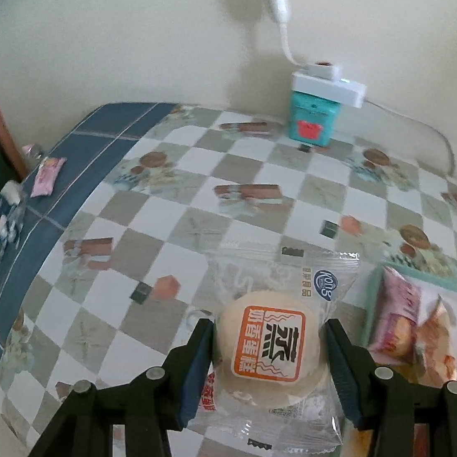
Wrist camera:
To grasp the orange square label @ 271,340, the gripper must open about 2.5 centimeters.
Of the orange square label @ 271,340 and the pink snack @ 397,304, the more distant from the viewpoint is the pink snack.
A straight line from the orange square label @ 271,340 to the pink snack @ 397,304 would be 19.0 centimeters long.
